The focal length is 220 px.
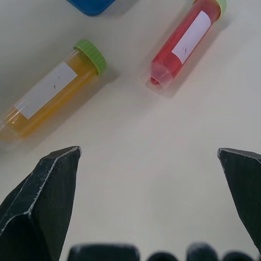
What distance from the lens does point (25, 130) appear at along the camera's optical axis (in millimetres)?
193

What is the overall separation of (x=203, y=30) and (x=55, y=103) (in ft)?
0.563

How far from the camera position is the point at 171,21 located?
24.6 centimetres

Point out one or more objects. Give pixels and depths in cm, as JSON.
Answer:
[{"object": "yellow tube", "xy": [49, 93], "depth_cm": 18.8}, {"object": "red tube", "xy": [185, 41], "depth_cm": 21.8}]

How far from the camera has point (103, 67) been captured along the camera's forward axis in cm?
21.0

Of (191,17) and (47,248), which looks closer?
(47,248)

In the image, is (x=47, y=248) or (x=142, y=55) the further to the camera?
(x=142, y=55)

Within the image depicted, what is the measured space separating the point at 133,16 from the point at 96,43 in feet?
0.181

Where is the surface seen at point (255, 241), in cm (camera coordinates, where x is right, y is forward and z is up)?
(4.4, 7.4, -3.9)

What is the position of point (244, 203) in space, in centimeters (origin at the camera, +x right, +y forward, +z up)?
(4.3, 8.0, -2.8)

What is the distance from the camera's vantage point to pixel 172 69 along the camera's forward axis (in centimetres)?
21.4

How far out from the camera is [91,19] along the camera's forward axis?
0.235 metres

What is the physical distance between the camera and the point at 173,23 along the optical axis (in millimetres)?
246

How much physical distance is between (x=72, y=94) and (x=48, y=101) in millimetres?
24

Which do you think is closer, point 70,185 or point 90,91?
point 70,185

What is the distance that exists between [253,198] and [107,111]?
0.525ft

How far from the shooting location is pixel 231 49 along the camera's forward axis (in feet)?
0.805

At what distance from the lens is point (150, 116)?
21.8 centimetres
